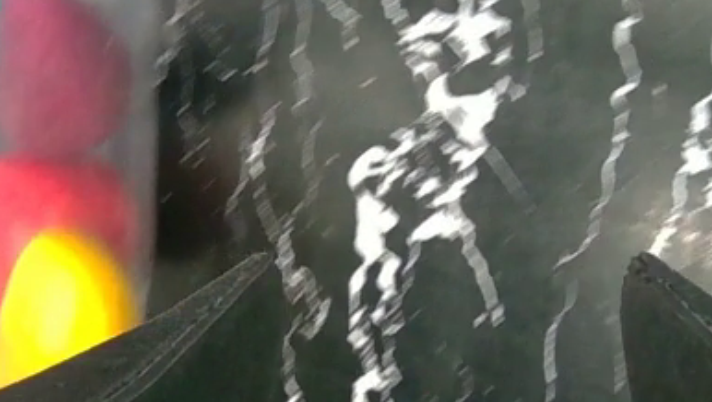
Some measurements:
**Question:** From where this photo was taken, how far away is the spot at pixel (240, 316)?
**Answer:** 12.2cm.

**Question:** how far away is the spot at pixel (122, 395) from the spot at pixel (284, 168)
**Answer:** My estimate is 28.3cm.

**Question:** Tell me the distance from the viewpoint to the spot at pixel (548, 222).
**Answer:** The depth is 31.0cm.

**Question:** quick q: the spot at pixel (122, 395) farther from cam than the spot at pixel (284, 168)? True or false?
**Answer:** False

